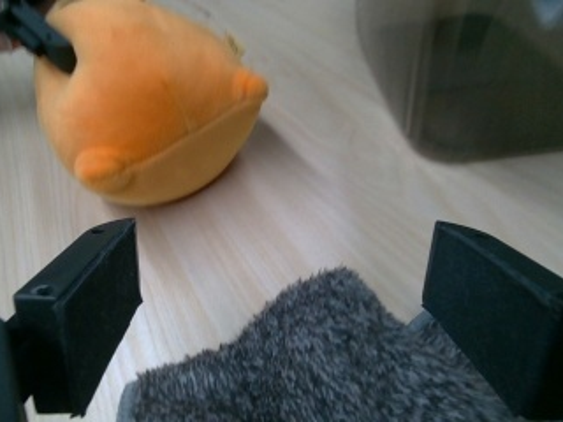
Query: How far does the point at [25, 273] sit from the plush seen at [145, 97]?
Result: About 12.8 cm, straight-line.
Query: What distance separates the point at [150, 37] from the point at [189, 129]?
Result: The distance is about 4.9 cm.
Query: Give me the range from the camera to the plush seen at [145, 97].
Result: It's about 18.2 cm away.
